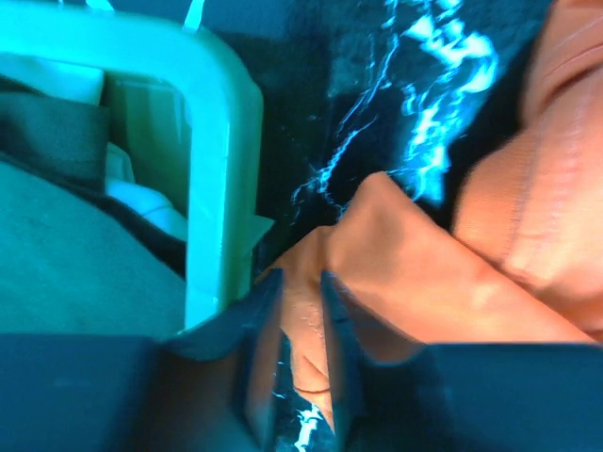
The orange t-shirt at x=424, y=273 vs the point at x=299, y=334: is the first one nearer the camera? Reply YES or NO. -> YES
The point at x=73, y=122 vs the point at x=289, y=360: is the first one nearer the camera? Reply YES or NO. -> YES
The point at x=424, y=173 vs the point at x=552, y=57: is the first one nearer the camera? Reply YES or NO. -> NO
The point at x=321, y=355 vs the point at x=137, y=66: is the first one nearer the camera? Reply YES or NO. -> NO
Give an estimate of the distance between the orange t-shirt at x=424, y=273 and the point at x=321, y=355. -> 53 millimetres
